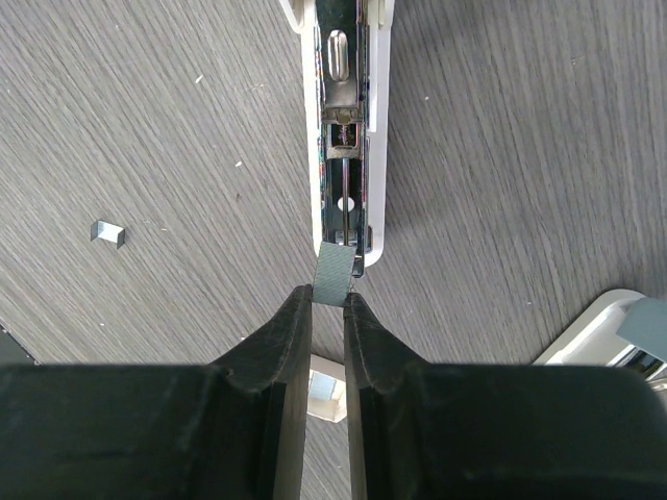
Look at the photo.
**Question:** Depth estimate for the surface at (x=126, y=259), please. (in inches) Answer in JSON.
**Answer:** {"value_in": 7.7}

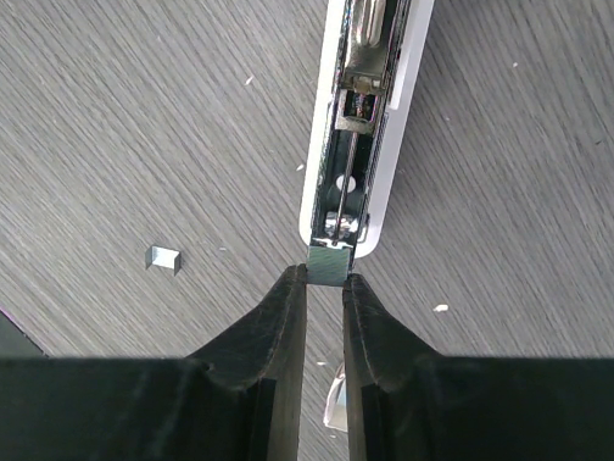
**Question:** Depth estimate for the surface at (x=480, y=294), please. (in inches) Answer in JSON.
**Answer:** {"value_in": 7.2}

